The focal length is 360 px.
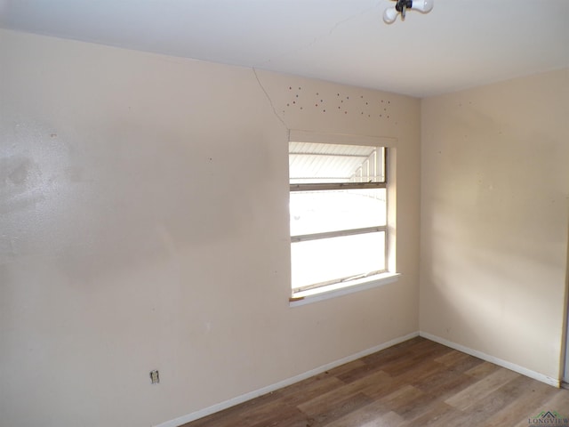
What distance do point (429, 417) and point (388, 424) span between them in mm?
317

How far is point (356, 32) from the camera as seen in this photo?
201 cm

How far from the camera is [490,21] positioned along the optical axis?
191 cm

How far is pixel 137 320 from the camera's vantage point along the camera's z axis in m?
2.31

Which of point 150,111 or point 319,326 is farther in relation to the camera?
point 319,326

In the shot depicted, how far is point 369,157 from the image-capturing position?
3543 millimetres

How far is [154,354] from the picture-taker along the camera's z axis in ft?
7.82

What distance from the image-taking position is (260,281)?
2787 millimetres

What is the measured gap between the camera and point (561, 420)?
2.51m

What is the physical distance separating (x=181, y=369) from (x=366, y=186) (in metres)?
2.27

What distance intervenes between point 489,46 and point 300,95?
133 cm

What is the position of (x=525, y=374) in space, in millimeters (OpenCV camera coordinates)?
(2086, 1395, 3105)

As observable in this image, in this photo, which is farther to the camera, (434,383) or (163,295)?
(434,383)

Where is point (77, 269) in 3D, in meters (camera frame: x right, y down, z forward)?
(-1.21, 0.33, 2.11)

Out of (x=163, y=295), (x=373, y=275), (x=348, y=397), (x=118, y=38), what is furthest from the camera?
(x=373, y=275)

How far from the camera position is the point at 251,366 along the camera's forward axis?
279 centimetres

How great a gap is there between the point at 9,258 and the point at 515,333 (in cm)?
382

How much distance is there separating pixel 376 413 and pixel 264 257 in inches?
55.2

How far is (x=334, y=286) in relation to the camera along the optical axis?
325cm

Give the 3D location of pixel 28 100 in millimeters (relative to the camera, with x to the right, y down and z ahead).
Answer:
(-1382, -611, 1936)

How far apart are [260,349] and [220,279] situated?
68 cm

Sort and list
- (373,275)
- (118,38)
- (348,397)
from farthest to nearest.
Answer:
(373,275) > (348,397) > (118,38)

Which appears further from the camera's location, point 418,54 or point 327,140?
point 327,140
